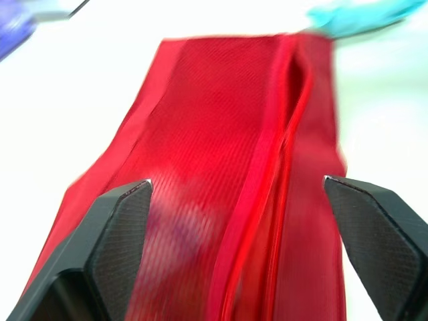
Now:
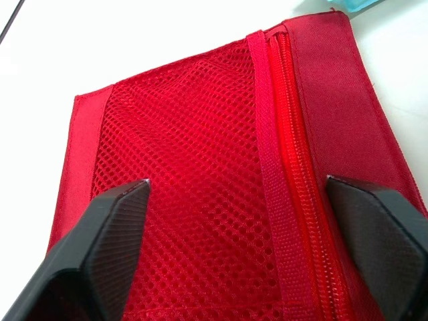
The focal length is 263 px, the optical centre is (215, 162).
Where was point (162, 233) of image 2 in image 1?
[195, 105]
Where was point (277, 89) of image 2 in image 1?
[273, 56]
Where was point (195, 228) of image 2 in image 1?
[214, 105]
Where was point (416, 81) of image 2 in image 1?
[339, 69]
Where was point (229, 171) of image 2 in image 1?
[238, 86]
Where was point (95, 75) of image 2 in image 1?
[163, 31]
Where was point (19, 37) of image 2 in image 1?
out of view
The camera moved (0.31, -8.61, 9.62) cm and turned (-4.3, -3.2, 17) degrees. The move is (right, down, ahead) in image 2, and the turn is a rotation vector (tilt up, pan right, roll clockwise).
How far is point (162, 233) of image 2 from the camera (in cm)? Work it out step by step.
In image 1: (195, 105)
Lens distortion: small
Corrected for the turn = (195, 105) rotated by (4.3, 3.2, -17) degrees = (190, 91)
Disparity in y = 91 - 233 = -142 px
Pixels from centre = 91 - 162 = -71 px
Depth = (focal length * move down - pixels from centre * move ahead) / disparity = (263 * (-8.61) - (-71) * 9.62) / (-142) = (-2264.43 - (-683.02)) / (-142) = -1581.41 / (-142) = 11.1 cm
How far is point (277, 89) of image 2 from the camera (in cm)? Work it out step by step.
In image 1: (273, 56)
Lens distortion: small
Corrected for the turn = (273, 56) rotated by (4.3, 3.2, -17) degrees = (252, 16)
Disparity in y = 16 - 89 = -73 px
Pixels from centre = 16 - 162 = -146 px
Depth = (focal length * move down - pixels from centre * move ahead) / disparity = (263 * (-8.61) - (-146) * 9.62) / (-73) = (-2264.43 - (-1404.52)) / (-73) = -859.91 / (-73) = 11.8 cm
